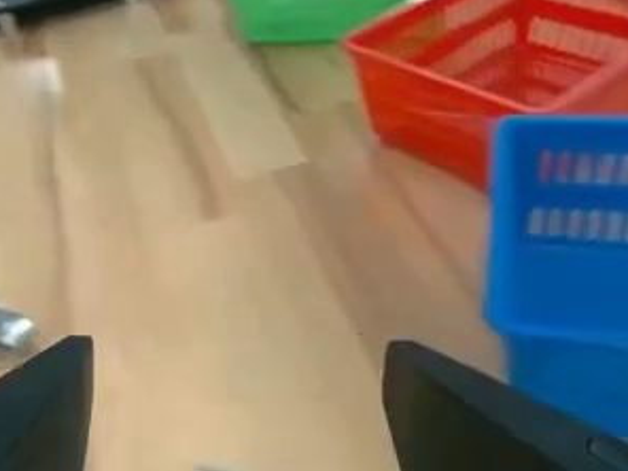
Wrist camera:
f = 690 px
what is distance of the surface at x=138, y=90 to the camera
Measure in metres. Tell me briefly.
The surface at x=138, y=90 is at a depth of 0.447 meters.
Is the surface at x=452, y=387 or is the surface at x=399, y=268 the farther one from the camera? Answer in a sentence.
Ranking the surface at x=452, y=387 and the surface at x=399, y=268 by depth, the farther comes out as the surface at x=399, y=268.
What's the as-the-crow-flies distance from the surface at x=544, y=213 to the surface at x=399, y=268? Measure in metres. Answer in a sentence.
Going straight from the surface at x=544, y=213 to the surface at x=399, y=268 covers 0.060 meters.
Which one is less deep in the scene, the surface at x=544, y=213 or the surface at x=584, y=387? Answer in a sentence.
Between the surface at x=544, y=213 and the surface at x=584, y=387, the one more in the foreground is the surface at x=584, y=387.
